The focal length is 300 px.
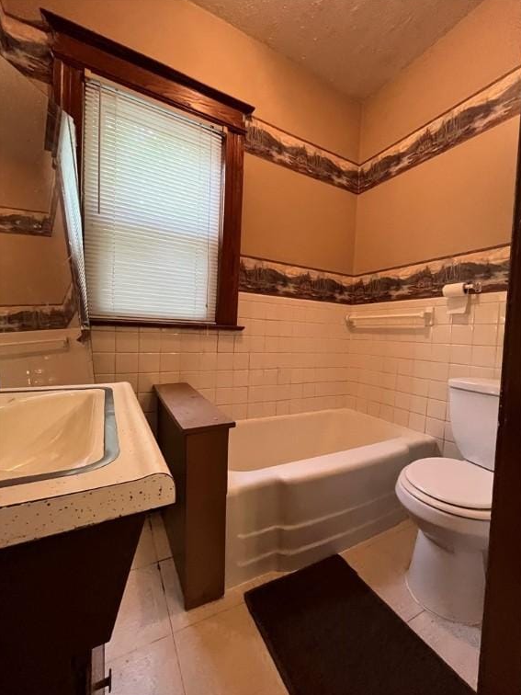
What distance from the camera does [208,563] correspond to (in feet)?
3.75

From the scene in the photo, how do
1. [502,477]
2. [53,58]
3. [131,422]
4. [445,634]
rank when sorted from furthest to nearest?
[53,58] > [445,634] > [131,422] > [502,477]

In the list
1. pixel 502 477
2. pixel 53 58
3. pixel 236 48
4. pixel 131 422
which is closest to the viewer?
pixel 502 477

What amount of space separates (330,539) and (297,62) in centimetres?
287

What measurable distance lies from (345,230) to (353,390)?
49.6 inches

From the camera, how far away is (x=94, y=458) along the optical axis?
1.63 ft

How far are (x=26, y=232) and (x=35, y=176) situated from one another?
24 cm

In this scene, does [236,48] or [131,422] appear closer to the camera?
[131,422]

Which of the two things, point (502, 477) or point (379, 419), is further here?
point (379, 419)

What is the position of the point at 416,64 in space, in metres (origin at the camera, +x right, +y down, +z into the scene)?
(1.00, -1.82, 1.93)

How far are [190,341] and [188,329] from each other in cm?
7

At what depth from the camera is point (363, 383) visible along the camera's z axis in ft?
7.61

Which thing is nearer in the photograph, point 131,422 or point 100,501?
point 100,501

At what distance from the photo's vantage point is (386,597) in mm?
1219

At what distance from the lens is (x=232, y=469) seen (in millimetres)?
1909

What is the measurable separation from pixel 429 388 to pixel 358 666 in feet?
4.56

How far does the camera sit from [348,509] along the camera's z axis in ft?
4.78

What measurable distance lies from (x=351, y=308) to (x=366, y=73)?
1603 mm

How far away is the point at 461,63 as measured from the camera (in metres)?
1.70

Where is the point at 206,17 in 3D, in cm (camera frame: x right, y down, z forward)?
(-31, -188, 172)

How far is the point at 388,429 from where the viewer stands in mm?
2041

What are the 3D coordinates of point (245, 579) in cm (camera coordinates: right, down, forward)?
(-6, 98, 127)

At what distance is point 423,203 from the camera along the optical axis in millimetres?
1901
